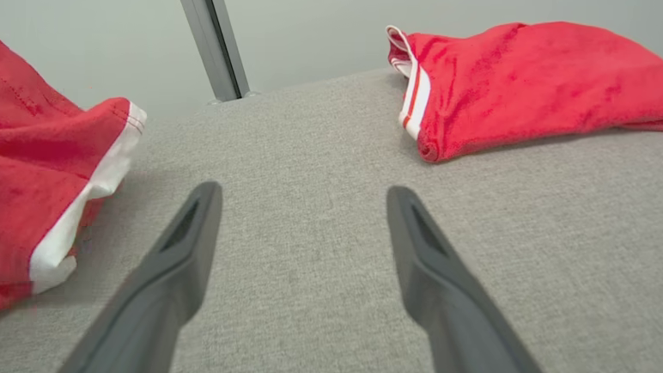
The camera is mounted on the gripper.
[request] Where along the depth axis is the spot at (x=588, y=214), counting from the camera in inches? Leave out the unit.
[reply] 9.4
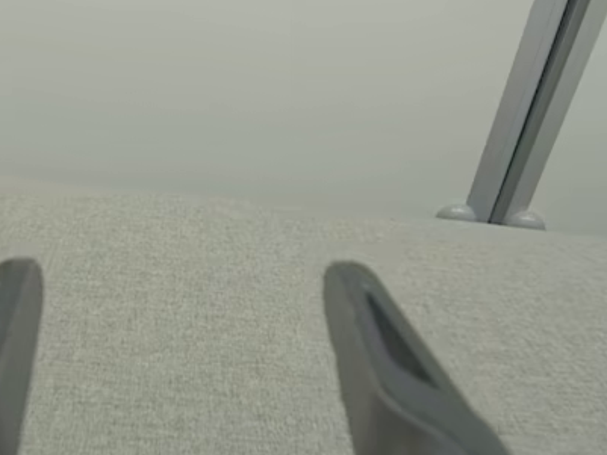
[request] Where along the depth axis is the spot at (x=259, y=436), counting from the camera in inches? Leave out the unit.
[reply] 10.0
